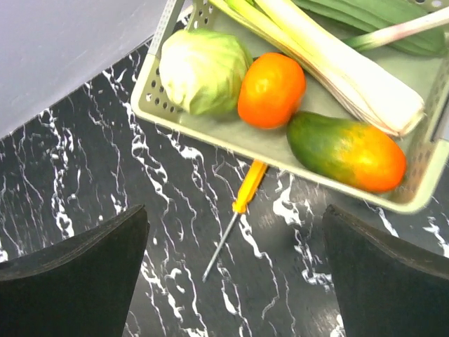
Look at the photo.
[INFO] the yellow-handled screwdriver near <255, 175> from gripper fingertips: 0.198 m
